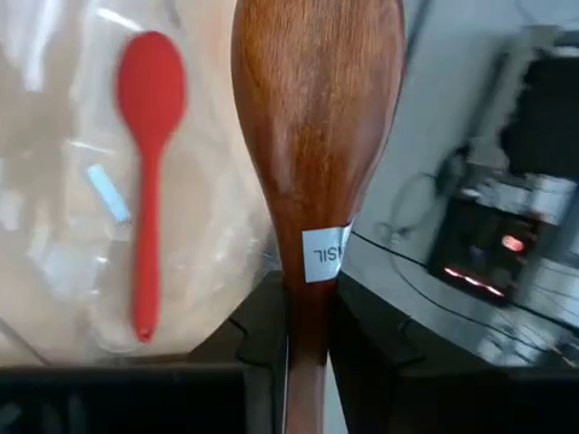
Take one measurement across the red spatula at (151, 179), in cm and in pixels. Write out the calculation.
Actual span ≈ 19.8 cm
Opposite edges: (151, 31), (151, 338)
Span in the image = 338 - 31 = 307 px
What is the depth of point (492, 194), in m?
2.225
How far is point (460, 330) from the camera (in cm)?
288.5
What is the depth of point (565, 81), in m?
1.829
